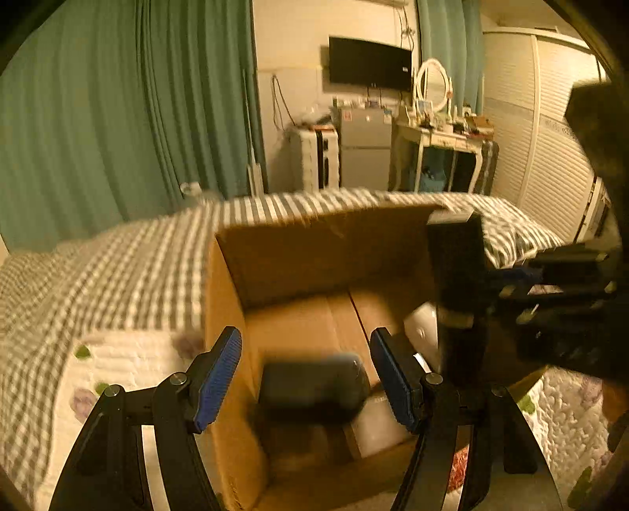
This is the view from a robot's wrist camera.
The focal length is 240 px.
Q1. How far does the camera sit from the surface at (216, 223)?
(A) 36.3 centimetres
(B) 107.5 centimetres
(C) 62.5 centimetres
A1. A

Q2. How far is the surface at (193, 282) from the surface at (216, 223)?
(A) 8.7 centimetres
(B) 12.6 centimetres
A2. B

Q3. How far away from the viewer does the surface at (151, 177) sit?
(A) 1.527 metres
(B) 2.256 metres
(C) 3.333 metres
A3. A

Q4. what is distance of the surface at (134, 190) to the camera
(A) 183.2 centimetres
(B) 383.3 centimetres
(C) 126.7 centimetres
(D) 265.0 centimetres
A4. C

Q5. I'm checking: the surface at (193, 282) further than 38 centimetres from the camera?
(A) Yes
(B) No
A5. B

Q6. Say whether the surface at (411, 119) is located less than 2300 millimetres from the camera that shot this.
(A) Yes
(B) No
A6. A

